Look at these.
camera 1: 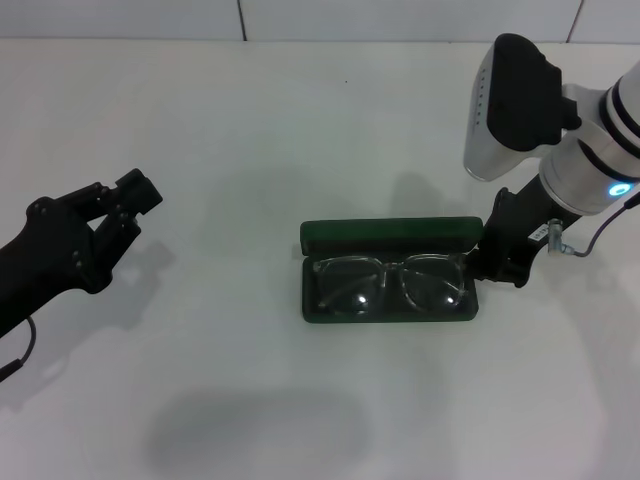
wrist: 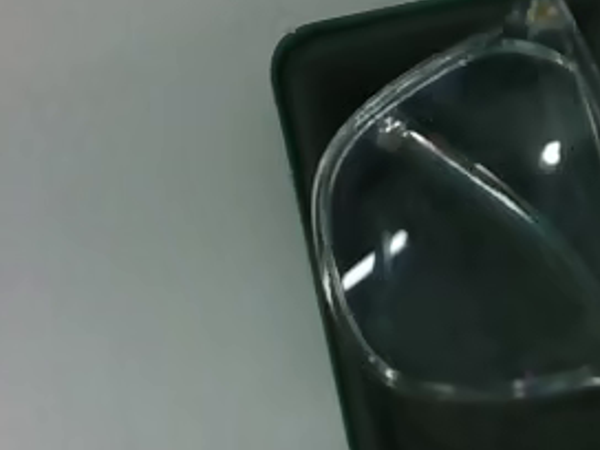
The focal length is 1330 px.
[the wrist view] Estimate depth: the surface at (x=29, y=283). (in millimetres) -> 238mm, roughly.
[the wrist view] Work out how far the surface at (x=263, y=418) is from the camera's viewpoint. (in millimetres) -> I'd estimate 224mm.
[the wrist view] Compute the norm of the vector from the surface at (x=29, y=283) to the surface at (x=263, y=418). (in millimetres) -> They're about 48mm apart.
